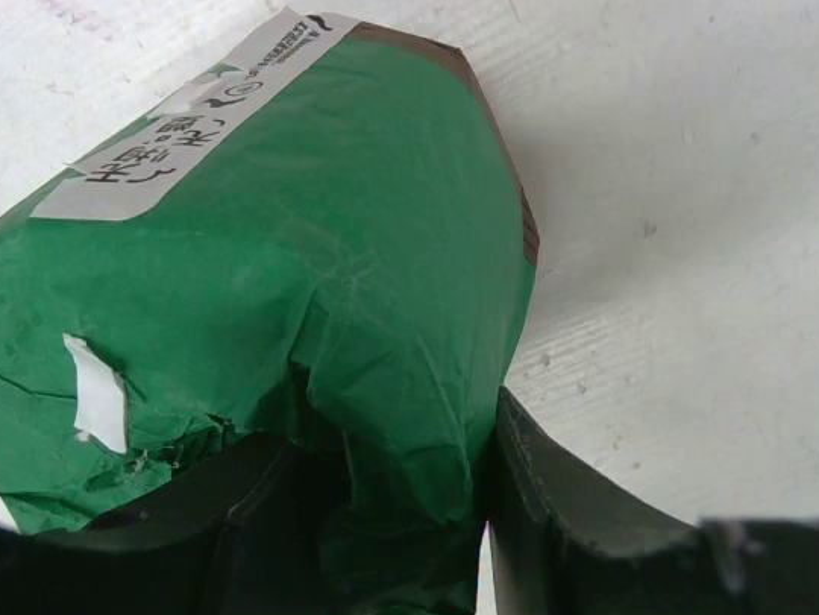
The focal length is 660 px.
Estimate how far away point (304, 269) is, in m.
0.095
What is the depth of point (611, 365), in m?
0.238
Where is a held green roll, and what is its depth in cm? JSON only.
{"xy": [296, 239], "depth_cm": 9.7}
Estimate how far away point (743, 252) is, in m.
0.223
